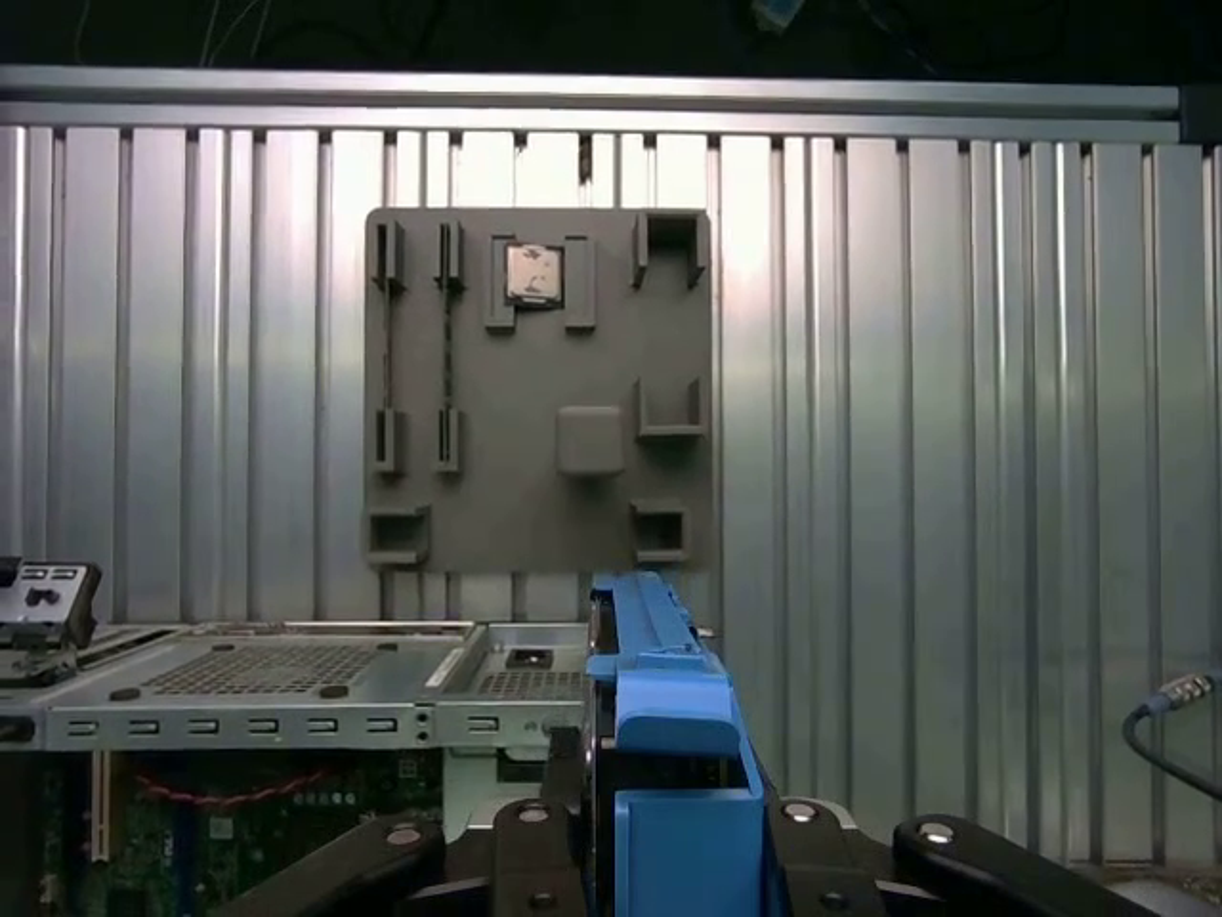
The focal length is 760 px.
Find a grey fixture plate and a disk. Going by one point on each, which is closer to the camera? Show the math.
Grey fixture plate: pixel (533, 381), depth ≈ 45.2 cm
Disk: pixel (659, 709), depth ≈ 11.4 cm
Comparison: 11.4 < 45.2
Closer: disk
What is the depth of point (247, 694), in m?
0.29
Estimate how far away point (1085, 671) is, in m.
0.47
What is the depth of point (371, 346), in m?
0.45
